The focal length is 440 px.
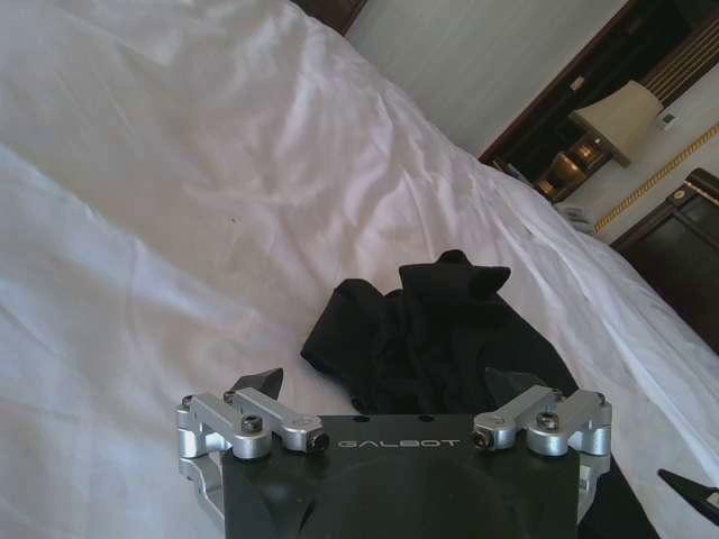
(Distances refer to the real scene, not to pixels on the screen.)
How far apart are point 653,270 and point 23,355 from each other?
8.067 ft

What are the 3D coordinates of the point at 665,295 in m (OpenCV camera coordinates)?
(1.383, 0.091, 2.003)

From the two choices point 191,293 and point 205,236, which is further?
point 205,236

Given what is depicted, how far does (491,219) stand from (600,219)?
1.796 meters

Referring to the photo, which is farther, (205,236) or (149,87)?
(149,87)

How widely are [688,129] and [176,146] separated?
9.160ft

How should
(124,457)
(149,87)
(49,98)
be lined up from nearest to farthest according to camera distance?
(124,457) → (49,98) → (149,87)

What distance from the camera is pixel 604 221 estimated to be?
8.105ft

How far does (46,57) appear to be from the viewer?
27.4cm

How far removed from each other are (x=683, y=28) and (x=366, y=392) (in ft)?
13.365

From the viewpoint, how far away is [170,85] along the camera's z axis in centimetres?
38.8

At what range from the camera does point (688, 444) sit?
2.424 feet

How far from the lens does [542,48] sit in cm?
334.9

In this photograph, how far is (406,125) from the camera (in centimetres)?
114.5

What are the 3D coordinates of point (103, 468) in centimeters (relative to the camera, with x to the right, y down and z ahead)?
(-9.5, 7.2, 16.3)

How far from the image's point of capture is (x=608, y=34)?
10.480 feet

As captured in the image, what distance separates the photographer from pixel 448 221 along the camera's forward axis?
2.426 feet

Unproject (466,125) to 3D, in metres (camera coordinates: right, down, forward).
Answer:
(0.873, -1.250, 3.668)

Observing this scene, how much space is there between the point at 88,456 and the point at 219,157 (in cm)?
28.6

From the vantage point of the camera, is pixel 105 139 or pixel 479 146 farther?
pixel 479 146

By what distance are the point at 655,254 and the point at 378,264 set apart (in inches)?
85.75

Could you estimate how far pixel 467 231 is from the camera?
75.5 centimetres

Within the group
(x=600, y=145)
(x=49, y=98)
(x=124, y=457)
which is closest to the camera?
(x=124, y=457)
